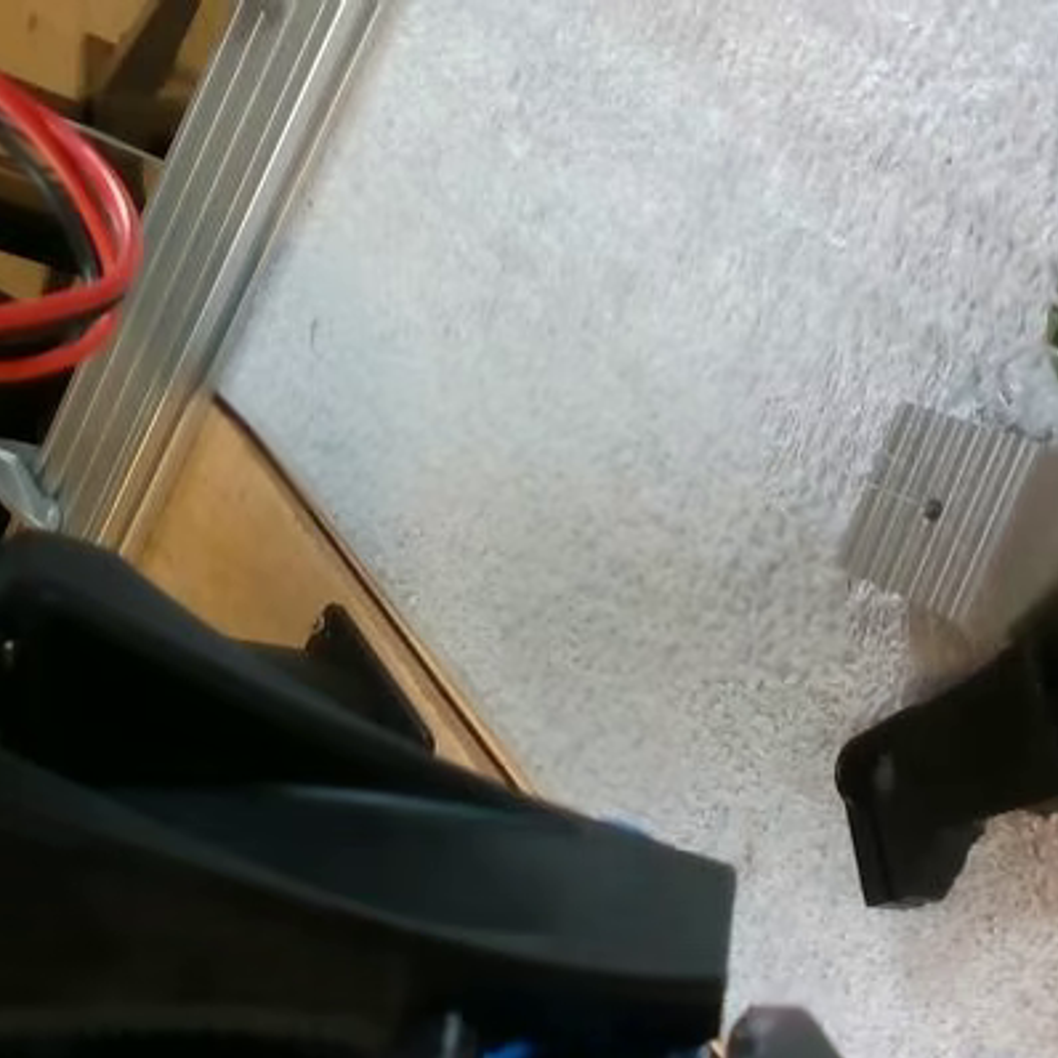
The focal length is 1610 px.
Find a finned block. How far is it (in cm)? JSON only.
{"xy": [974, 509], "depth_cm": 33.7}
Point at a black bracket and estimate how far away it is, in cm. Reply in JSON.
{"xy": [1048, 721], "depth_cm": 33.3}
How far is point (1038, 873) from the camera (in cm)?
34.7
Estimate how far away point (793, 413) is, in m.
0.413
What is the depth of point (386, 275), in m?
0.555
